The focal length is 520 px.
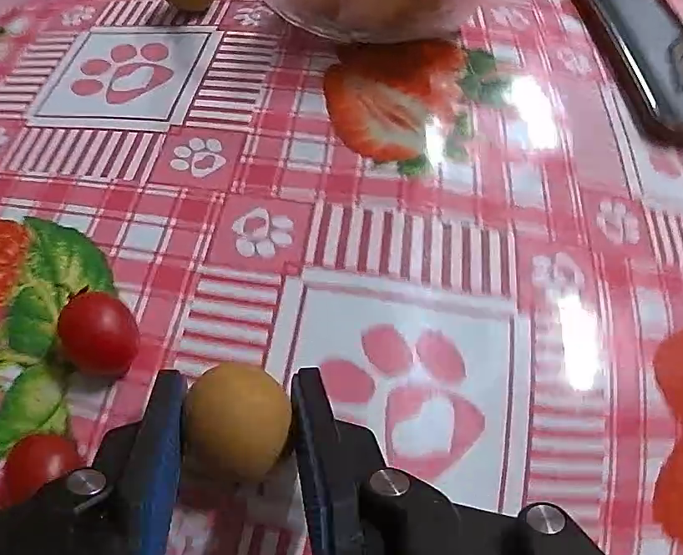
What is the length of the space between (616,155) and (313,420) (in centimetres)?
16.6

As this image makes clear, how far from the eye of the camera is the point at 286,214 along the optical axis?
0.528 ft

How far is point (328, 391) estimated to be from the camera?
0.439 ft

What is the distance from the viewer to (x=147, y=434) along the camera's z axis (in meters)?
0.085

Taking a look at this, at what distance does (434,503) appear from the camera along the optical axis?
0.073 metres

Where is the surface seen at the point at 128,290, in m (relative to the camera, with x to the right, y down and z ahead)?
(-0.063, 0.004, 0.144)

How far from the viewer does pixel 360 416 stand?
0.430 ft

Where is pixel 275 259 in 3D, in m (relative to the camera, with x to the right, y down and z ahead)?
(-0.019, -0.005, 0.152)

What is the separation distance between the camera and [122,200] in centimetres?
16.0

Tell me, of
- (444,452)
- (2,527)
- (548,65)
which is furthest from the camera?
(548,65)

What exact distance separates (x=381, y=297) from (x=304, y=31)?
0.134 m

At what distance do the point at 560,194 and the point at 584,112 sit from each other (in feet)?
0.173

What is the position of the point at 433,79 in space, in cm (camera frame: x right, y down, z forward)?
(4.0, -7.9, 19.7)

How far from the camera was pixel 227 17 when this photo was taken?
0.705 feet

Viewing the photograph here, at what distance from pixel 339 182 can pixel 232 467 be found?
0.099 m

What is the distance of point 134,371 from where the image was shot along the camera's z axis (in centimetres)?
13.2

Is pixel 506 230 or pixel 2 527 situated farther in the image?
pixel 506 230

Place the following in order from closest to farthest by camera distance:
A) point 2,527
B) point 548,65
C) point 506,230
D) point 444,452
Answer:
point 2,527, point 444,452, point 506,230, point 548,65

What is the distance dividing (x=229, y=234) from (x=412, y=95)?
3.64 inches

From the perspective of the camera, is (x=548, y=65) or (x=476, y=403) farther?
(x=548, y=65)

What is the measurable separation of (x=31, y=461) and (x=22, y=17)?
0.801 ft

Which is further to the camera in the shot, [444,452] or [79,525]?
[444,452]

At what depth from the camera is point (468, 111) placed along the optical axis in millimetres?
189
